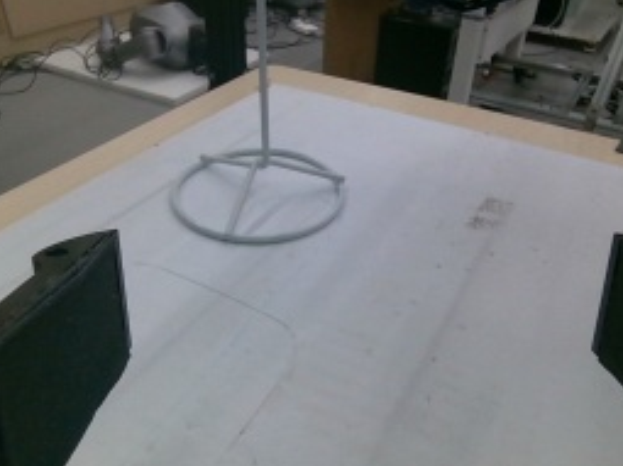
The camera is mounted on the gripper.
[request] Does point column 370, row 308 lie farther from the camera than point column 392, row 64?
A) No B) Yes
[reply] A
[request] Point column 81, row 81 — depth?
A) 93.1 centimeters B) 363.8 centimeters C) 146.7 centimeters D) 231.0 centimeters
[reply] D
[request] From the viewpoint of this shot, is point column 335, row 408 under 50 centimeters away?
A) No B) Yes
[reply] B
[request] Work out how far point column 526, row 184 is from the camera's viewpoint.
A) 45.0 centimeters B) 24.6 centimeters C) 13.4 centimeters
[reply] A
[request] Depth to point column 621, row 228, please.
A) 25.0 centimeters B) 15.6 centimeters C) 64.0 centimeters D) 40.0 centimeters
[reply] D
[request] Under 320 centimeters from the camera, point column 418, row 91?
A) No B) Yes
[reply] B
